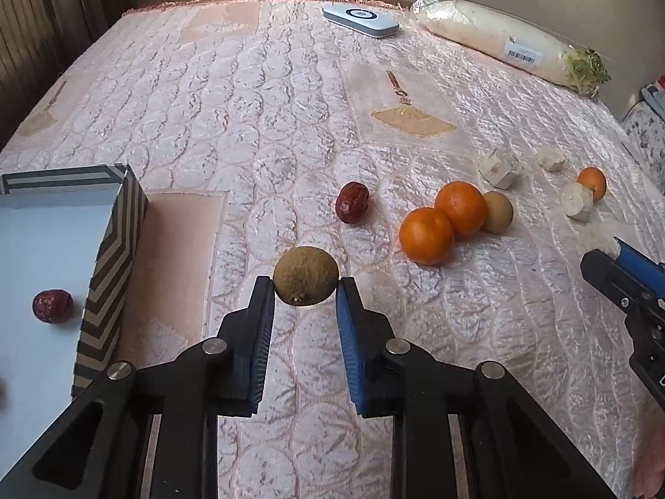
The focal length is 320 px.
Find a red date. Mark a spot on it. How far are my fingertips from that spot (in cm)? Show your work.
Where the fingertips would meet: pixel (302, 294), depth ≈ 13.1 cm
Red date: pixel (351, 202), depth ≈ 18.1 cm
Forward = object depth − fingertip depth = 18.1 − 13.1 = 5.0 cm
Right of the fingertips ≈ 2.9 cm
Down from the fingertips ≈ -4.0 cm
Total distance = √(forward² + right² + down²) = √(5.0² + 2.9² + (-4.0)²) = 7.0 cm
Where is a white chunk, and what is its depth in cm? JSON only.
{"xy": [500, 167], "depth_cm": 20.2}
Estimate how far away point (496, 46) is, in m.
0.329
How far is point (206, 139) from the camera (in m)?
0.228
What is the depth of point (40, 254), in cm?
16.2
